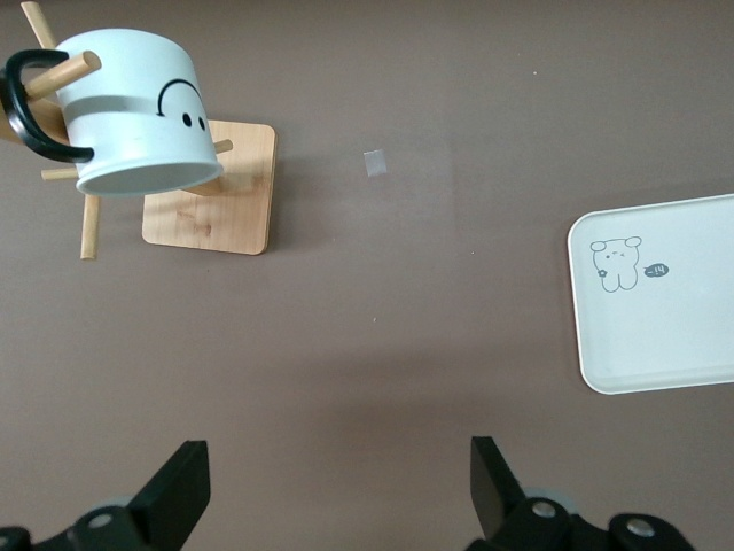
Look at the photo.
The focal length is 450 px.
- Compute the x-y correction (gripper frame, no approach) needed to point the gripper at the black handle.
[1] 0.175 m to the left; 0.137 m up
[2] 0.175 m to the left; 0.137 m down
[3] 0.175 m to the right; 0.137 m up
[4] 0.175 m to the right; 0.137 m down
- 1
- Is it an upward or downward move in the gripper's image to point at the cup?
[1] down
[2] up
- 2
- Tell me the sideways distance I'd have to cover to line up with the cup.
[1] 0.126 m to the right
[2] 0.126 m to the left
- 2
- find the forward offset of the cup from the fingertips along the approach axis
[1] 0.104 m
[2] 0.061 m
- 1
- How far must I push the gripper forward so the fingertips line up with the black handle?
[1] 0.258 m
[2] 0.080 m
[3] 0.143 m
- 2
